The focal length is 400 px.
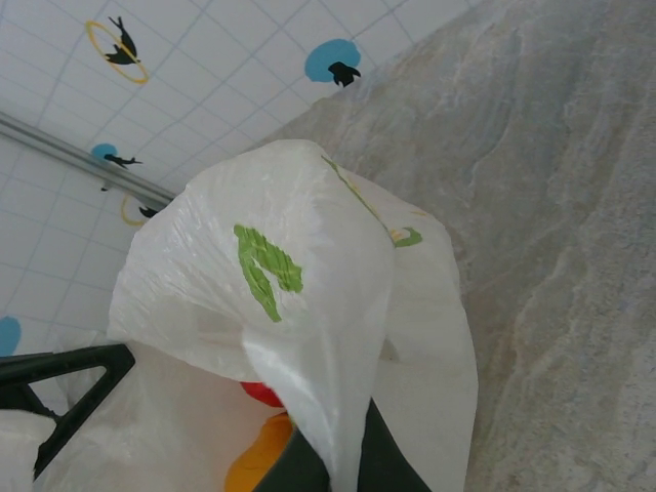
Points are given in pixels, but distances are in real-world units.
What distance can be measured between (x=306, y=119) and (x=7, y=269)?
0.603m

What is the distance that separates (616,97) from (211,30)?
1.558 feet

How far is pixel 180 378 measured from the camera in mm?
247

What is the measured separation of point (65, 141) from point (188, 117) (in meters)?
0.304

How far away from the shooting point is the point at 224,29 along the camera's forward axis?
526 millimetres

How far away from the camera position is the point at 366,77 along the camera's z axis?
53.3cm

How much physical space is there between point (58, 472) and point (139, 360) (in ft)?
0.220

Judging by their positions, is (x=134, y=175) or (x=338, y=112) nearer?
(x=338, y=112)

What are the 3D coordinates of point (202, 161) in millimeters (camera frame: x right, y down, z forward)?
(-262, -172, 809)

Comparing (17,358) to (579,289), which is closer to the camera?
(17,358)

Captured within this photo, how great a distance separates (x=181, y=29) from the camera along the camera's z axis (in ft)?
1.750

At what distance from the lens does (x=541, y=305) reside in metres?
0.274

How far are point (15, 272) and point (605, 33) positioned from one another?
916 millimetres

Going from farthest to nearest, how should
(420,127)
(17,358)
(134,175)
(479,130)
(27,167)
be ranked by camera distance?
1. (134,175)
2. (27,167)
3. (420,127)
4. (479,130)
5. (17,358)

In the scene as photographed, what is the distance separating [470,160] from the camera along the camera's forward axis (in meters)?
0.362

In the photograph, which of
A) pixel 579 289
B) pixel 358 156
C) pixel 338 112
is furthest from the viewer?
pixel 338 112

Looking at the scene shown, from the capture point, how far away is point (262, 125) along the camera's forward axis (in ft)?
2.268

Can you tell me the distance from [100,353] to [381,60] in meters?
0.488

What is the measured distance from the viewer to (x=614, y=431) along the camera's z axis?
8.78 inches

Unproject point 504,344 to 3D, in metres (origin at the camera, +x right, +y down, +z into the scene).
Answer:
(0.122, 0.070, 0.282)

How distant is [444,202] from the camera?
36.6cm

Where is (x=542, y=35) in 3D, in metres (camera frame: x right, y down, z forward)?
(0.189, -0.190, 0.356)

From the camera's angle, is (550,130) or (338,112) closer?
(550,130)
